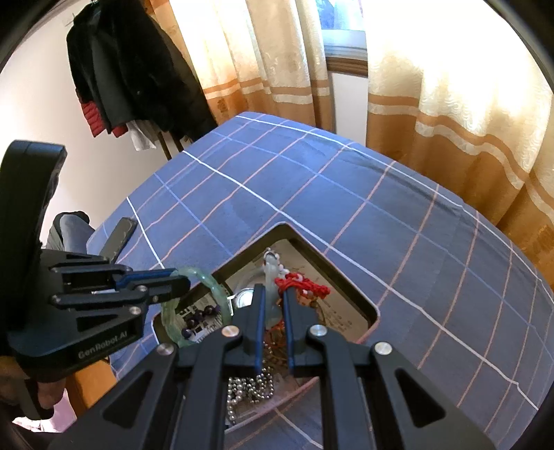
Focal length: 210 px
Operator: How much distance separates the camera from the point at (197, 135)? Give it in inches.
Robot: About 40.0in from the camera.
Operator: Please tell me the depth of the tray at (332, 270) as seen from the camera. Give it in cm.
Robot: About 20.4cm.
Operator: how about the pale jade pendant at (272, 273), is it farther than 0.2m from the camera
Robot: no
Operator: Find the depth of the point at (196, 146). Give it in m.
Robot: Around 0.476m.
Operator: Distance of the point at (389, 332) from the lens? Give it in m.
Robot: It's roughly 0.186m from the lens.
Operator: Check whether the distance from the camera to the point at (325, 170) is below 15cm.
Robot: no
